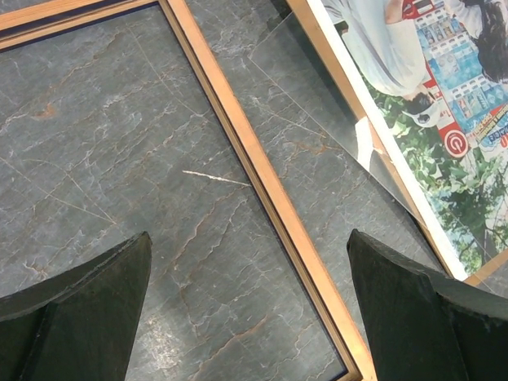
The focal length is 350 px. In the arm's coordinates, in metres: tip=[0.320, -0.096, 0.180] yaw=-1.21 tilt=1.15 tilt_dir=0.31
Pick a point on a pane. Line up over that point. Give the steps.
Pane: pixel (70, 154)
Spot straight below the gripper: (230, 268)
Offset right in the picture ≈ -0.144 m
Offset up in the picture ≈ 0.097 m
Picture right, in the arm's axes = (cos(yaw), sin(yaw)) = (cos(-1.21), sin(-1.21)) = (0.353, -0.936)
Picture up, in the arm's axes = (-sin(yaw), cos(yaw)) = (0.936, 0.353)
Move = offset right × picture right + offset up × picture up = -0.144 × (0.353, -0.936) + 0.097 × (0.936, 0.353) = (0.040, 0.169) m
Goal = tip + move = (0.320, -0.096) + (0.040, 0.169) = (0.360, 0.073) m
Length of the move = √(0.040² + 0.169²) = 0.174 m
Lined up already (within 0.02 m)? 0.174 ≥ 0.02, so no
